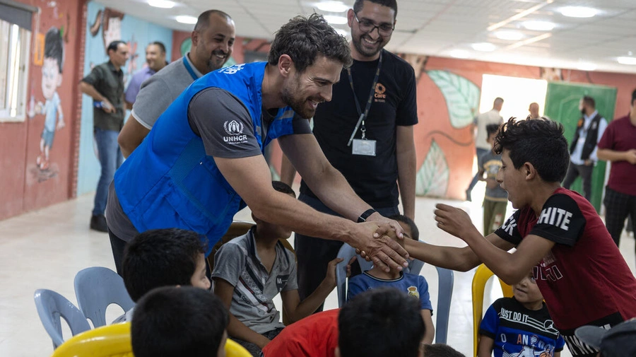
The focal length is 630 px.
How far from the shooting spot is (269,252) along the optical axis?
2.62 m

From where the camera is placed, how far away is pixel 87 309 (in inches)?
79.7

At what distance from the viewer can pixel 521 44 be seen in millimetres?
9422

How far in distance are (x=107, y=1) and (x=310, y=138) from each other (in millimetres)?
6908

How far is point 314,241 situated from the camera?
2.96 m

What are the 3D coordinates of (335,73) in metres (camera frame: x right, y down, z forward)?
(0.06, -0.34, 2.06)

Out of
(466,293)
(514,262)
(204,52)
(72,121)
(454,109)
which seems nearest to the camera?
(514,262)

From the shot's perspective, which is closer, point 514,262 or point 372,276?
point 514,262

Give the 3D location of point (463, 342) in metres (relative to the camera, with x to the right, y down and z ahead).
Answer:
(0.89, 1.00, 3.83)

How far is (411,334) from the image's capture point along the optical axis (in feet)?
4.54

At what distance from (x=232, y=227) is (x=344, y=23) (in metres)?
6.46

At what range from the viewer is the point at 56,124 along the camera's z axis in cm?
746

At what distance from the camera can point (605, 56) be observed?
32.6 ft

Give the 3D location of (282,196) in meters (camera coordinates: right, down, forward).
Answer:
(-0.11, 0.06, 2.01)

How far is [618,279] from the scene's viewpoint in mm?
2006

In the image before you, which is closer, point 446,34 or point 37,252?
point 37,252

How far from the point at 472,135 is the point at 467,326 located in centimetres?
868

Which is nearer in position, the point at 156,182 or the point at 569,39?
the point at 156,182

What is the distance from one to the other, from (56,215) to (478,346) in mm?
5429

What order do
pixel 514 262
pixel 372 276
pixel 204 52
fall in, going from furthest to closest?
pixel 204 52, pixel 372 276, pixel 514 262

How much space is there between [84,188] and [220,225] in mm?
7039

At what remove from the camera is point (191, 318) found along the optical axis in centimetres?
124

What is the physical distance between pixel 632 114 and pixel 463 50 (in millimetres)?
6026
